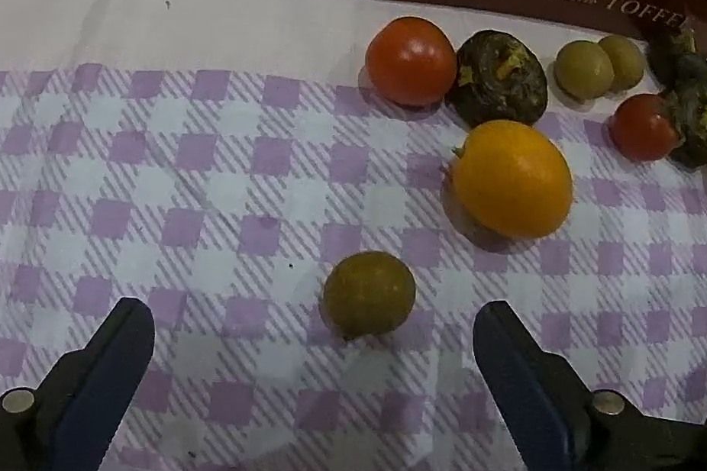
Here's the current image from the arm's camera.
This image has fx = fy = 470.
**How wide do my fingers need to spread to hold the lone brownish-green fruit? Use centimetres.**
about 3 centimetres

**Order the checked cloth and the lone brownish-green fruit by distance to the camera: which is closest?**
the lone brownish-green fruit

